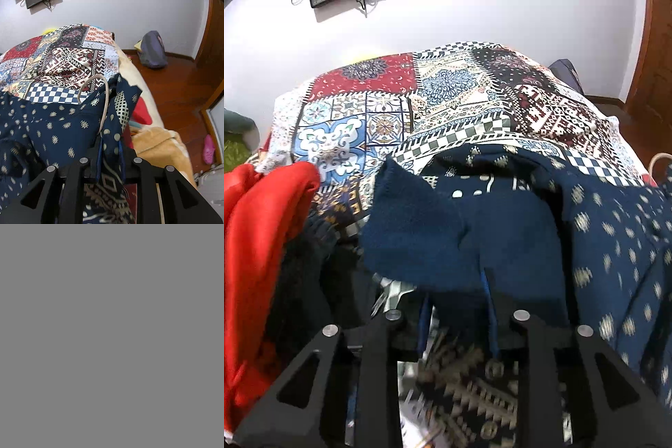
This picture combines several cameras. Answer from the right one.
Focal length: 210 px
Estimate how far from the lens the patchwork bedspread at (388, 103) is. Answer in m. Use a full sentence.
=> In camera coordinates, the patchwork bedspread at (388, 103) has a depth of 0.338 metres.
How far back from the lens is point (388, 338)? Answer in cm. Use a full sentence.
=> Looking through the camera, point (388, 338) is about 6.5 centimetres away.
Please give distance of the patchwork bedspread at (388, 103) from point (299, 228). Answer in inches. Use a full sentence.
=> Going straight from the patchwork bedspread at (388, 103) to point (299, 228) covers 11.8 inches.
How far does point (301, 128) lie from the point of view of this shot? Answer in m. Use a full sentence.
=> Relative to the camera, point (301, 128) sits at a depth of 0.279 metres.
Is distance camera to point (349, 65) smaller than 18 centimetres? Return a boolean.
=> False
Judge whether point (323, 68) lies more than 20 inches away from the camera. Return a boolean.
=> True
